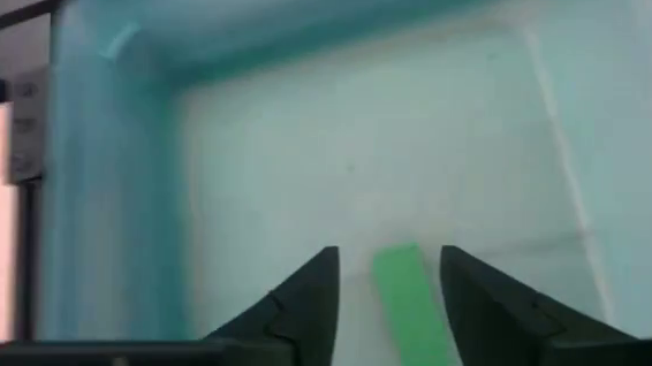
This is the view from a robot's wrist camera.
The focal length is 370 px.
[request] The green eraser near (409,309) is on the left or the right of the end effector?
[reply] right
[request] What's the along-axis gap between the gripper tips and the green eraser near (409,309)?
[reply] approximately 3 cm
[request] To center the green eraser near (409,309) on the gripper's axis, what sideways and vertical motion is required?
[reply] 1 cm right and 4 cm down
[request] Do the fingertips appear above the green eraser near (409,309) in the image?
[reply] yes
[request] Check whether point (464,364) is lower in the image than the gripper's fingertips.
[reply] yes
